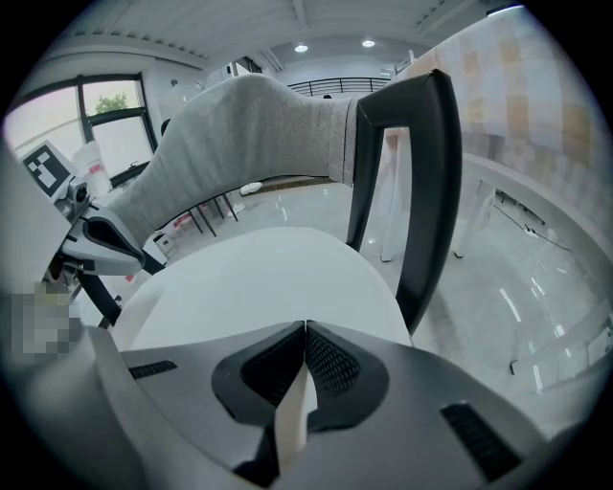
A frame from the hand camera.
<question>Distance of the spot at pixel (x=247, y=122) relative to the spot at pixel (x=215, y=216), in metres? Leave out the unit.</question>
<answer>1.76</answer>
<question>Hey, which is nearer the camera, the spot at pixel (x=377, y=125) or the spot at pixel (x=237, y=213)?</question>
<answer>spot at pixel (x=377, y=125)</answer>
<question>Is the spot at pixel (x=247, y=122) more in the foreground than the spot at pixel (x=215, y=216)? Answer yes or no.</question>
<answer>Yes.</answer>
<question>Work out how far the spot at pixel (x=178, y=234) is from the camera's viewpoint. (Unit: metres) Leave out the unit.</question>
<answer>1.35</answer>
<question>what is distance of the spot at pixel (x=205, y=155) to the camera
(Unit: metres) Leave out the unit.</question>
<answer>0.26</answer>
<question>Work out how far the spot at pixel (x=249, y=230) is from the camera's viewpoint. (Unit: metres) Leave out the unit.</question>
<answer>1.34</answer>
